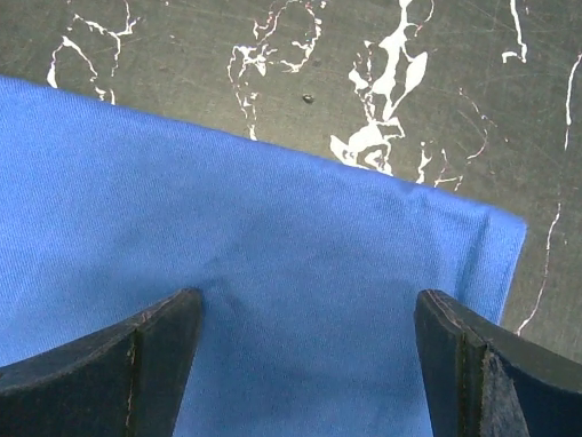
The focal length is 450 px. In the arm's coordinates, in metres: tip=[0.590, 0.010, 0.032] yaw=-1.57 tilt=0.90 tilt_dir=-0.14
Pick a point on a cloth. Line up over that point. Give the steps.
Cloth: at (105, 208)
Going straight down, the gripper lands at: (301, 294)
Gap right in the picture ≈ -0.065 m
Gap up in the picture ≈ 0.029 m
Picture right, in the arm's axes = (cos(yaw), sin(yaw)) = (cos(-1.57), sin(-1.57)) = (0.001, -1.000)
Picture up, in the arm's axes = (-sin(yaw), cos(yaw)) = (1.000, 0.001)
Move = gap right * picture right + gap up * picture up = -0.065 * (0.001, -1.000) + 0.029 * (1.000, 0.001) = (0.029, 0.065) m
Goal = tip + move = (0.590, 0.010) + (0.029, 0.065) = (0.619, 0.075) m
Length of the move = sqrt(0.029^2 + 0.065^2) = 0.071 m
Lined up before moving (within 0.02 m)? 0.071 >= 0.02, so no
